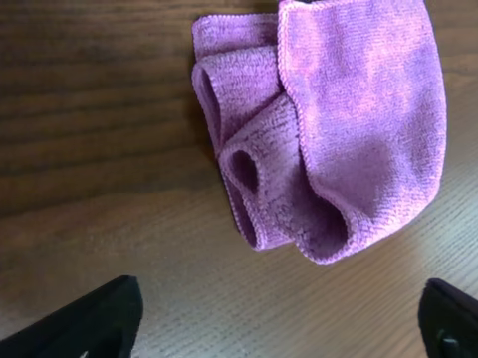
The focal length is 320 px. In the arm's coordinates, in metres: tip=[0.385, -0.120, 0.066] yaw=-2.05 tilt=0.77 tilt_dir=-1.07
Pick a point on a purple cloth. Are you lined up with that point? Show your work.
Purple cloth: pixel (329, 134)
Where the gripper would land if lowered straight down: (201, 267)
Offset right in the picture ≈ 0.058 m
Offset up in the picture ≈ 0.069 m
Picture right, in the arm's axes = (cos(yaw), sin(yaw)) = (cos(-2.05), sin(-2.05)) = (-0.461, -0.887)
Picture up, in the arm's axes = (-sin(yaw), cos(yaw)) = (0.887, -0.461)
Move = offset right × picture right + offset up × picture up = 0.058 × (-0.461, -0.887) + 0.069 × (0.887, -0.461) = (0.034, -0.083) m
New position = tip + move = (0.385, -0.120) + (0.034, -0.083) = (0.419, -0.203) m
Distance to move = √(0.034² + (-0.083)²) = 0.090 m
Lined up (within 0.02 m)? 0.090 ≥ 0.02, so no
